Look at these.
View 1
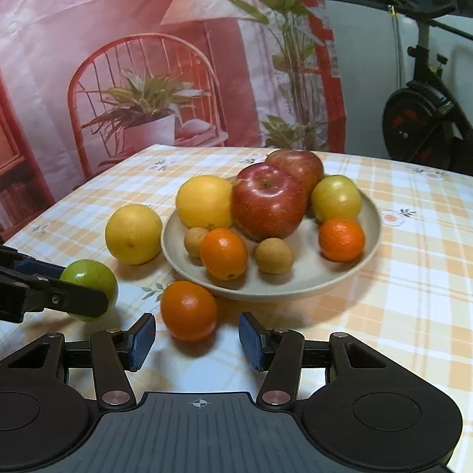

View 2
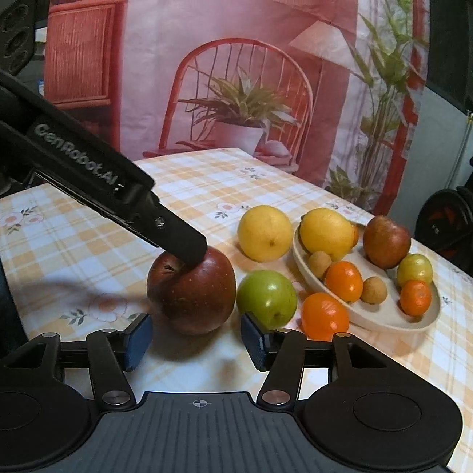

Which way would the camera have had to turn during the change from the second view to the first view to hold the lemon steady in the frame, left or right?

left

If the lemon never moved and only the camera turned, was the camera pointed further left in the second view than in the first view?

yes

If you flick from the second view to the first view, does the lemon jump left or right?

left

